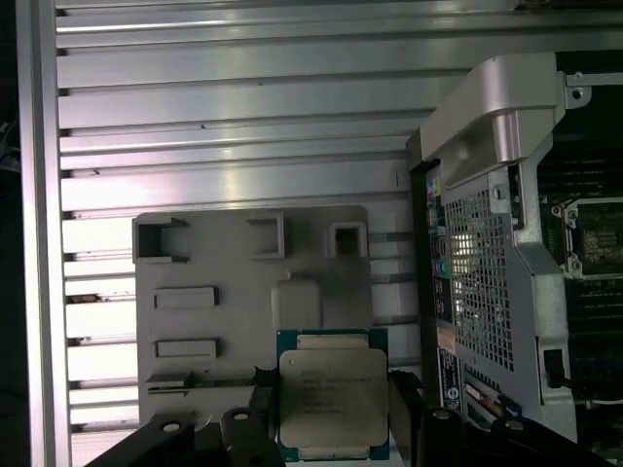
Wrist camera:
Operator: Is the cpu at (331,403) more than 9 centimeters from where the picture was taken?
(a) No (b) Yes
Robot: (b)
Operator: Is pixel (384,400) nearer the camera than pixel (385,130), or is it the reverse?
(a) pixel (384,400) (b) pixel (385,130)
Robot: (a)
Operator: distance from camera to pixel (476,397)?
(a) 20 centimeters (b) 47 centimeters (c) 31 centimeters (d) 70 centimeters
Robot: (c)
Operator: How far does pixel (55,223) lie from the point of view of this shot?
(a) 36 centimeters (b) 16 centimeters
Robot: (a)
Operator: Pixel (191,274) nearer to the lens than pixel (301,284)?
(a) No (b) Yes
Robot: (a)
